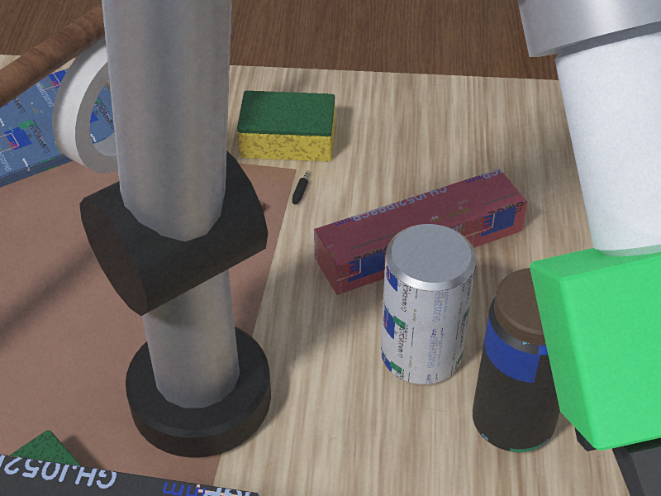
Q1. Estimate the distance from the camera to the box near column 451, row 206. In cm, please. Leave out the unit.
A1. 92.3

Q2. Estimate the distance from the camera to the sponge near column 287, row 126. In cm, please. Leave out the unit.
A2. 99.5

Q3. Estimate the distance from the camera to the plug near column 300, row 188. In cm, please. Leave out the unit.
A3. 98.0

Q4. Estimate the distance from the camera to the can near column 426, row 302. In cm, please. Leave out the unit.
A4. 76.3

Q5. Estimate the distance from the camera to the surface at column 86, row 230. In cm, please. Leave out the unit.
A5. 69.3

Q6. Estimate the distance from the camera to the surface at column 392, row 295. In cm, please. Leave out the unit.
A6. 77.9

